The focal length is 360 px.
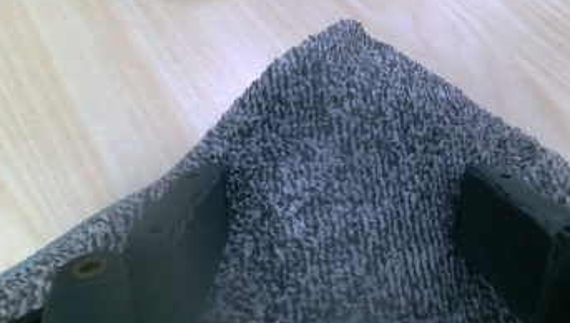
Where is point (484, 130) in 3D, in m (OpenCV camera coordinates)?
(0.054, -0.008, 0.094)

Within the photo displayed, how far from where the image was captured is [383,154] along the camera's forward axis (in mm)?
92

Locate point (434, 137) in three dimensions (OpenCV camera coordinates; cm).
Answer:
(4.0, -0.6, 9.3)

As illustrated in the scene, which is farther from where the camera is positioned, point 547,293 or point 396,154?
point 396,154

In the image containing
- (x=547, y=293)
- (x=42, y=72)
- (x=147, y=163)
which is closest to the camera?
(x=547, y=293)

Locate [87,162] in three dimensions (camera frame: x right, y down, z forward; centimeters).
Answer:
(-6.8, 0.0, 12.9)

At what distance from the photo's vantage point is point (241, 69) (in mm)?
144

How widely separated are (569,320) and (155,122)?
13.1 cm

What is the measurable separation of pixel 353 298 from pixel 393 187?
0.093 feet

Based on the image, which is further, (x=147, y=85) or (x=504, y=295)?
(x=147, y=85)

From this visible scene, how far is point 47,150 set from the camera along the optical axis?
0.435 feet

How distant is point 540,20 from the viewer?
14.9cm

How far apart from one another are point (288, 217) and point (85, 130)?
92mm

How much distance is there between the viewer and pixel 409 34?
0.149 metres

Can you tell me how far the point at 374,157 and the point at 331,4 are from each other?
9.5cm

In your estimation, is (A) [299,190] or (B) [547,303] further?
(A) [299,190]

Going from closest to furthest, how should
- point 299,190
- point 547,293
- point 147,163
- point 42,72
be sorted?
point 547,293
point 299,190
point 147,163
point 42,72

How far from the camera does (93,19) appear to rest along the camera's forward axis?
0.161 m

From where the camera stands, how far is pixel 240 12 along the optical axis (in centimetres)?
15.8

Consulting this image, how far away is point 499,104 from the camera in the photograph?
131 mm

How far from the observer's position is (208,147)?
0.095m

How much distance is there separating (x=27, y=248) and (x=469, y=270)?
128mm
